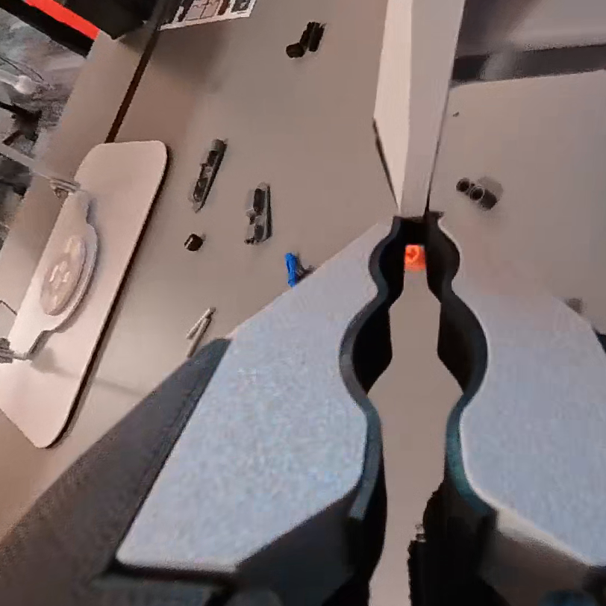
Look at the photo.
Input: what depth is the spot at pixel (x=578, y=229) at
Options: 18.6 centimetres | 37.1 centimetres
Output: 18.6 centimetres
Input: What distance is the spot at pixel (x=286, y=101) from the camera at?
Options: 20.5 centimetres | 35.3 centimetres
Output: 35.3 centimetres
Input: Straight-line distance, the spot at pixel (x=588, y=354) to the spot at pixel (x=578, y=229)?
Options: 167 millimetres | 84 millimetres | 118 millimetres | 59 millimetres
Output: 118 millimetres
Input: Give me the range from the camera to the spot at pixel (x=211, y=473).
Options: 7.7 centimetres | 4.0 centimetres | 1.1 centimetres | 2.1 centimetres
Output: 7.7 centimetres
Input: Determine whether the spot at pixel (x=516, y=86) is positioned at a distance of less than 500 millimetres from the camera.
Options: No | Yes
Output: Yes
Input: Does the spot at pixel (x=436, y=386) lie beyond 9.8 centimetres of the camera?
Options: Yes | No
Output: Yes
